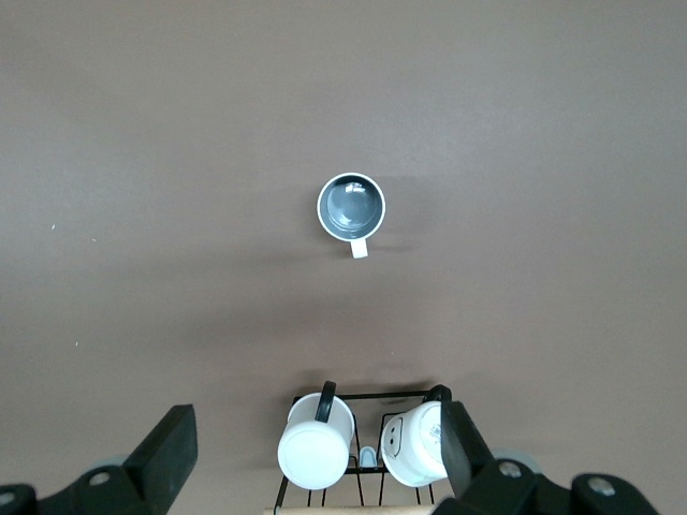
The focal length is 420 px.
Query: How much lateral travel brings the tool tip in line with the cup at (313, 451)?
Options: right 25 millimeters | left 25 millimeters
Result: left 25 millimeters
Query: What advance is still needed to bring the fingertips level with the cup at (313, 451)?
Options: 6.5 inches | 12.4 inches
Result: 12.4 inches
